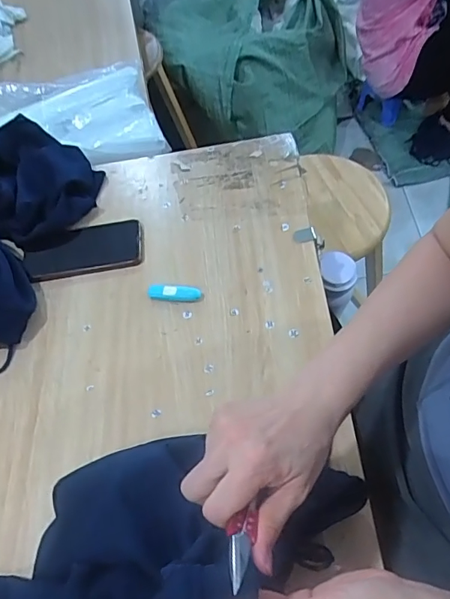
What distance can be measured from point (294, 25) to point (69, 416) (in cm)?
142.7

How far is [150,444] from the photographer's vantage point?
18.96 inches

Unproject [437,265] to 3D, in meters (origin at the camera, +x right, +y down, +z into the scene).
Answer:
(0.174, -0.027, 0.383)

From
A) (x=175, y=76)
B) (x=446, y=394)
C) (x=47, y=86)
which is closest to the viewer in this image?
(x=446, y=394)

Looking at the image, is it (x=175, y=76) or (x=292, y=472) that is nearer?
(x=292, y=472)

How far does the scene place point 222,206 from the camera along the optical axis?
0.684m

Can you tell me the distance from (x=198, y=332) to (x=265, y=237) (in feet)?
0.533

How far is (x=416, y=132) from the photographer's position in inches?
67.66

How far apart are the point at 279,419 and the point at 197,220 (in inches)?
16.59

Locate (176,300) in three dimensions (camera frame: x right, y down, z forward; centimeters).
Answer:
(-6.1, 0.4, 60.5)

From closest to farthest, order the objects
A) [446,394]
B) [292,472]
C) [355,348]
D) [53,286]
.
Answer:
[292,472]
[355,348]
[446,394]
[53,286]

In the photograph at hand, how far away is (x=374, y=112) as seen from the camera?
181.1 centimetres

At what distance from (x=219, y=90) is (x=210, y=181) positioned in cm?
88.1

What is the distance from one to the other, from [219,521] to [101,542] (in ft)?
0.629

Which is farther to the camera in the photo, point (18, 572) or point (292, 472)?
point (18, 572)

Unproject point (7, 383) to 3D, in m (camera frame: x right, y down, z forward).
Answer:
(-0.265, 0.104, 0.576)

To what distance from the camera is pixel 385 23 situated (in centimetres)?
146.3

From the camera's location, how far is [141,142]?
2.600ft

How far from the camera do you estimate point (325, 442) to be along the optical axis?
0.317 m

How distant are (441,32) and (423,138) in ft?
1.041

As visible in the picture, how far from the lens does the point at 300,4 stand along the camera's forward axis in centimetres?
153.6

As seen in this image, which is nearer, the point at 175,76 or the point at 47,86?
the point at 47,86

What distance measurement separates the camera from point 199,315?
595 mm
